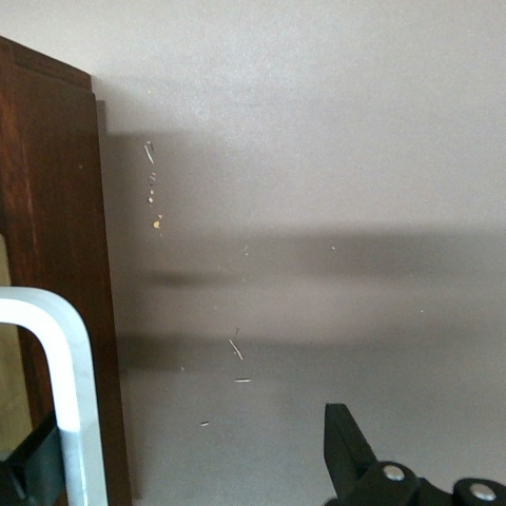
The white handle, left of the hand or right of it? left
